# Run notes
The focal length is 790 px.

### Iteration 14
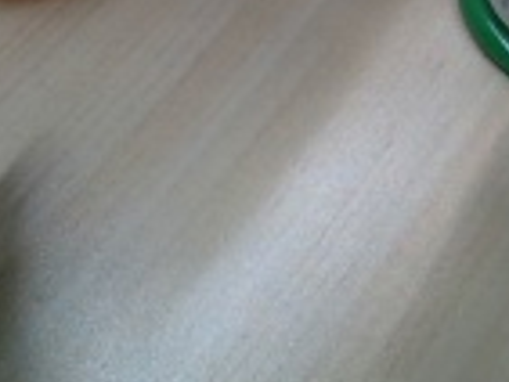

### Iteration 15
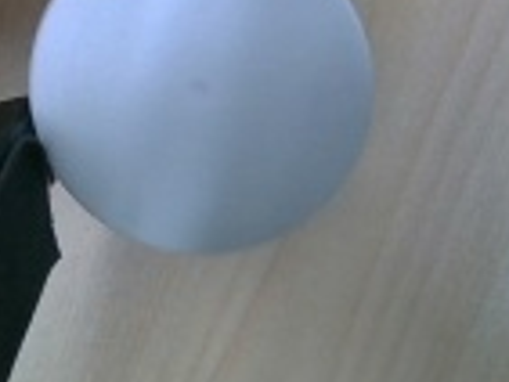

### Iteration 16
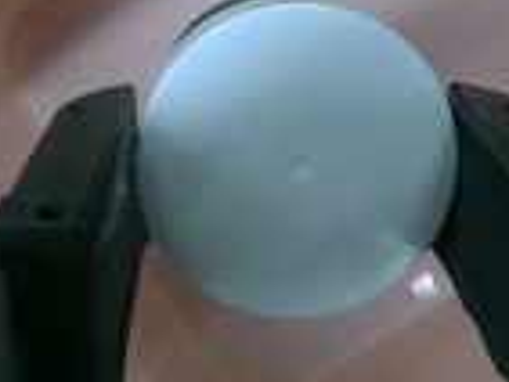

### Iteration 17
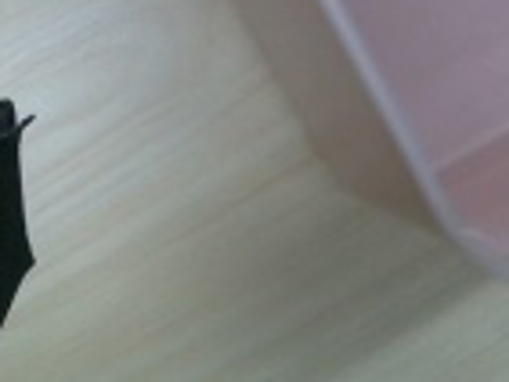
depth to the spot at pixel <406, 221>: 270 millimeters
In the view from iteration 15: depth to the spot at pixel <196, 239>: 118 millimeters
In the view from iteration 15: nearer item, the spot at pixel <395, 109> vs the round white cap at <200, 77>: the round white cap at <200, 77>
